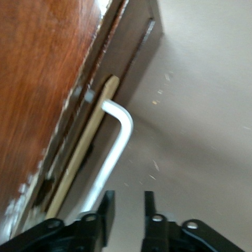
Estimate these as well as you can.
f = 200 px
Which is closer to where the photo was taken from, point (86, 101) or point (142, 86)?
point (86, 101)
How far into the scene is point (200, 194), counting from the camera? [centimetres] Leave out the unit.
32.9
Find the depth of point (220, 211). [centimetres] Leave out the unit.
32.8
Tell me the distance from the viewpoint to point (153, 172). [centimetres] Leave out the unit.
33.7
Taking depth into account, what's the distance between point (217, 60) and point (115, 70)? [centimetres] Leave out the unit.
18.9
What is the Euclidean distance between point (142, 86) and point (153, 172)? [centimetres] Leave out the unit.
14.2
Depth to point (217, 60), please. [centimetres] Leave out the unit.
27.7
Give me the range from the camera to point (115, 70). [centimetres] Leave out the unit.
15.8
